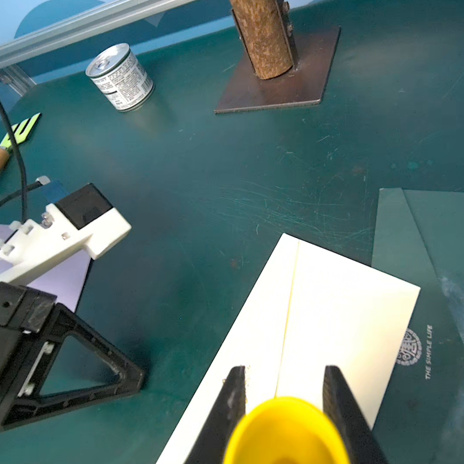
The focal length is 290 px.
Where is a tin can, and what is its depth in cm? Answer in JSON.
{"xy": [114, 70], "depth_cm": 43.4}
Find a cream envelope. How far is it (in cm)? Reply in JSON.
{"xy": [325, 311], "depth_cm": 21.3}
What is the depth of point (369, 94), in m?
0.323
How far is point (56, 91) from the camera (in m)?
0.626
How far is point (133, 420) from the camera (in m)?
0.214
